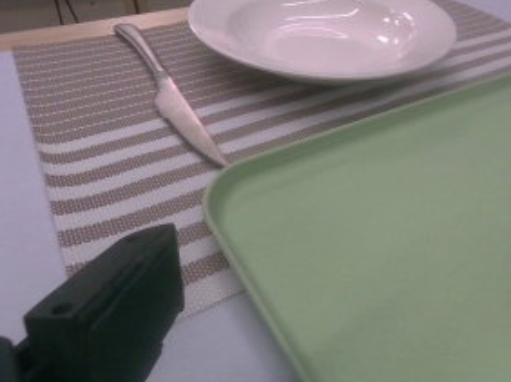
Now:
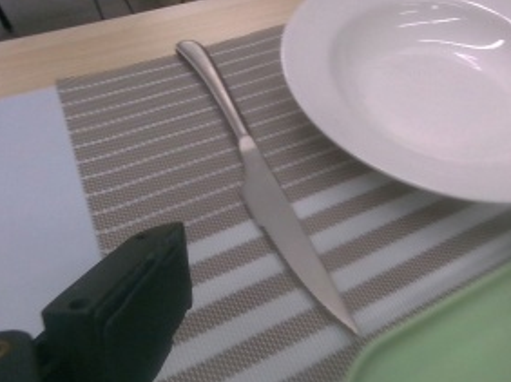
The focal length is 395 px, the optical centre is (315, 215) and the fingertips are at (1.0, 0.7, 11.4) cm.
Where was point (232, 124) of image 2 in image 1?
[152, 66]
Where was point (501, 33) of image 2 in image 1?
[355, 5]
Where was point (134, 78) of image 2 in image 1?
[78, 46]
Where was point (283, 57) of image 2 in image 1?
[190, 16]
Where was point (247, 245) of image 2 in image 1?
[154, 131]
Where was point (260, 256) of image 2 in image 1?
[163, 137]
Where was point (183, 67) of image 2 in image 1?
[120, 41]
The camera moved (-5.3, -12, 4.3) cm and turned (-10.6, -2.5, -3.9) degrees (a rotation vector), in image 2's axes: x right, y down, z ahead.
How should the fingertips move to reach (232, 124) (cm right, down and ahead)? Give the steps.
In image 1: (152, 66)
Lens distortion: small
Corrected for the turn = (152, 66) rotated by (10.6, 2.5, 3.9) degrees = (171, -33)
Parallax in y = -33 - 124 = -157 px
Pixels from centre = -33 - 215 = -248 px
Depth = (focal length × move down - pixels from centre × move ahead) / parallax = (395 × (-12) - (-248) × 4.3) / (-157) = (-4740 - (-1066.4)) / (-157) = -3673.6 / (-157) = 23.4 cm
Right of the camera = (x - centre x) × depth / focal length = (232 - 315) × 23.4 / 395 = -4.9 cm
Down from the camera = (y - centre y) × depth / focal length = (124 - 215) × 23.4 / 395 = -5.4 cm
Offset = (right, down, depth) - fingertips = (-4.9, -5.4, 23.4) - (1.0, 0.7, 11.4) = (-5.9, -6.1, 12.0) cm
Between the fingers? no
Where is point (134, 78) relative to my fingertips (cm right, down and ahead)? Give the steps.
In image 1: (78, 46)
Lens distortion: small
Corrected for the turn = (78, 46) rotated by (10.6, 2.5, 3.9) degrees = (92, -60)
Parallax in y = -60 - 78 = -138 px
Pixels from centre = -60 - 215 = -275 px
Depth = (focal length × move down - pixels from centre × move ahead) / parallax = (395 × (-12) - (-275) × 4.3) / (-138) = (-4740 - (-1182.5)) / (-138) = -3557.5 / (-138) = 25.8 cm
Right of the camera = (x - centre x) × depth / focal length = (134 - 315) × 25.8 / 395 = -11.8 cm
Down from the camera = (y - centre y) × depth / focal length = (78 - 215) × 25.8 / 395 = -8.9 cm
Offset = (right, down, depth) - fingertips = (-11.8, -8.9, 25.8) - (1.0, 0.7, 11.4) = (-12.8, -9.6, 14.4) cm
Between the fingers? no
